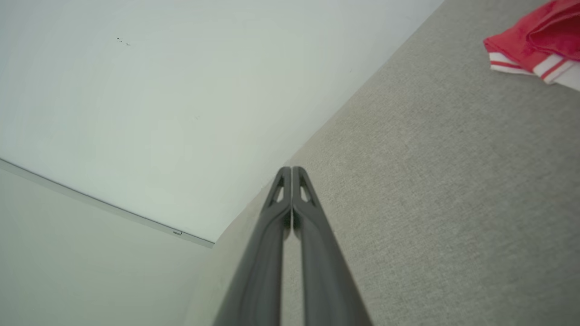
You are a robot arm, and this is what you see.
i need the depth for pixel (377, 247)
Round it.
About 21cm.

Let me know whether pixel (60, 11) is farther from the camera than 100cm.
No.

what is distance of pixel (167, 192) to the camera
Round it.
I'd estimate 92cm.

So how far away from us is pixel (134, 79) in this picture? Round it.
It's 64cm away.

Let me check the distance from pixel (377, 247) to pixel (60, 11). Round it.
About 89cm.

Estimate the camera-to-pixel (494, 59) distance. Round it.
Around 19cm.

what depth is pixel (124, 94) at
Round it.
It's roughly 67cm from the lens.

